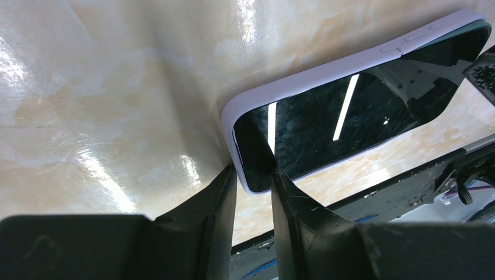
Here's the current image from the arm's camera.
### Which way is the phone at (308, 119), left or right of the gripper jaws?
right

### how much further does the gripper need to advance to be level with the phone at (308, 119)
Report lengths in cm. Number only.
0.9

